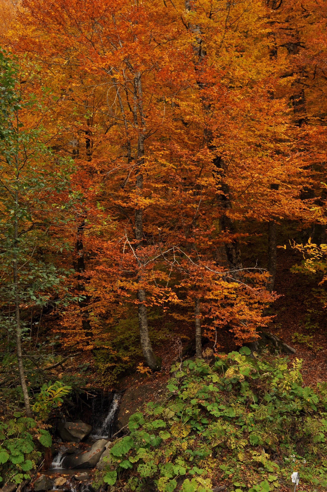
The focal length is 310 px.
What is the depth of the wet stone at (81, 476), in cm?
716.0
